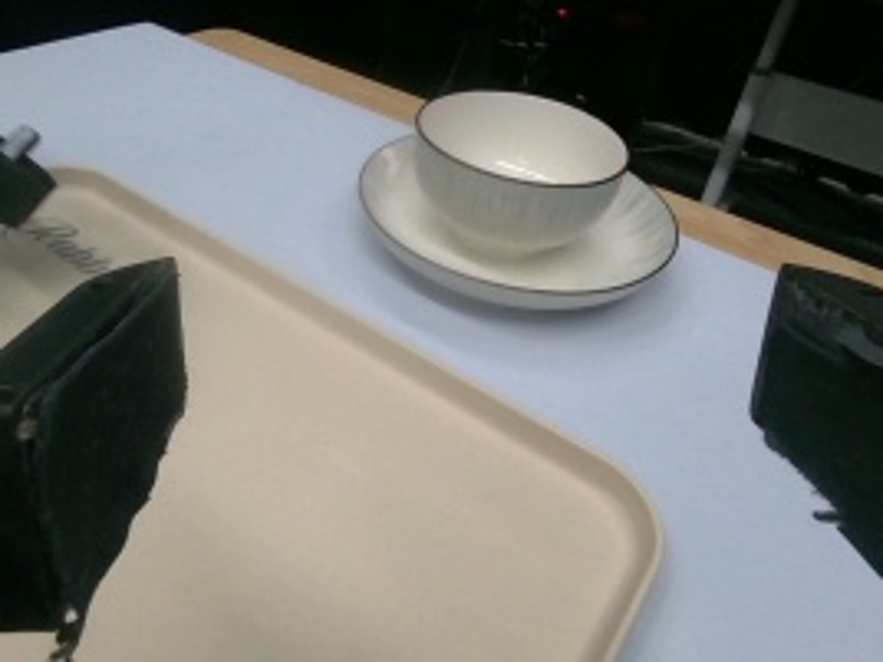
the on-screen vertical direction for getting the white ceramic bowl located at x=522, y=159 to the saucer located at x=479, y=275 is down
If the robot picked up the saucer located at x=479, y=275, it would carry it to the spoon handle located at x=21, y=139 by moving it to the left in the frame.
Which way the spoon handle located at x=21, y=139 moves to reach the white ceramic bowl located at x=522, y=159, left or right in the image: right.
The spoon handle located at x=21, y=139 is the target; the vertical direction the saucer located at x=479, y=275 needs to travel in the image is up.
